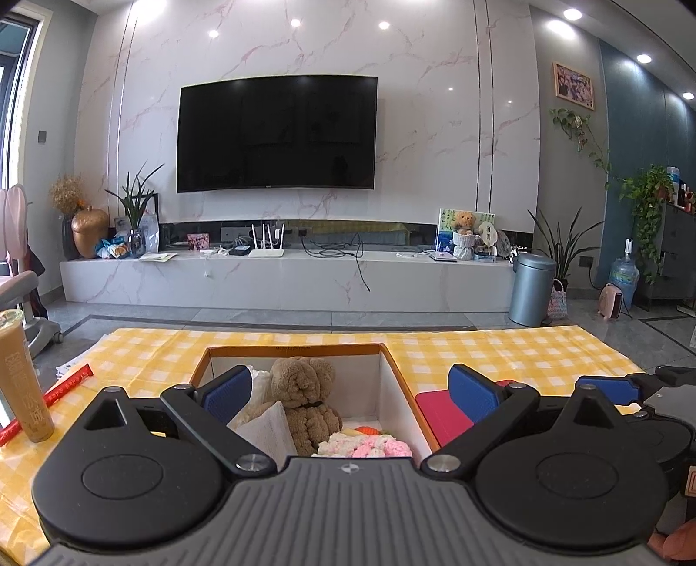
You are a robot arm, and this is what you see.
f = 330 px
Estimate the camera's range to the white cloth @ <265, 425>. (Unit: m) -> The camera is 0.26 metres from the white cloth @ <265, 425>.
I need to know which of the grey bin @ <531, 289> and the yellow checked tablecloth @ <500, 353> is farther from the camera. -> The grey bin, it's more distant.
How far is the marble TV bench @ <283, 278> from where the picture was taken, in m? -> Around 1.75 metres.
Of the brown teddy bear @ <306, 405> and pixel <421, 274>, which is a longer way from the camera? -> Farther: pixel <421, 274>
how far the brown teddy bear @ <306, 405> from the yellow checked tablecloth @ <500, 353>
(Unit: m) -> Somewhere around 0.43 metres.
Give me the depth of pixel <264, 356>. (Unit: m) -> The camera is 0.35 metres from pixel <264, 356>.
